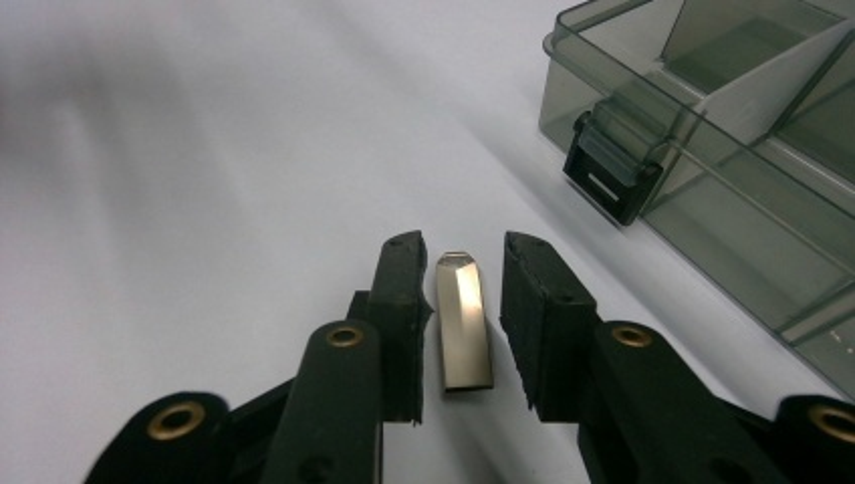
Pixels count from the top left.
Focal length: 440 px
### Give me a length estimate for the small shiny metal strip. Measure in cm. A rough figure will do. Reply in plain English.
About 4 cm, I think.

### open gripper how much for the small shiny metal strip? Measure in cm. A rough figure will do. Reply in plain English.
About 1 cm across.

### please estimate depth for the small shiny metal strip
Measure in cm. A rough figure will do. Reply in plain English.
11 cm.

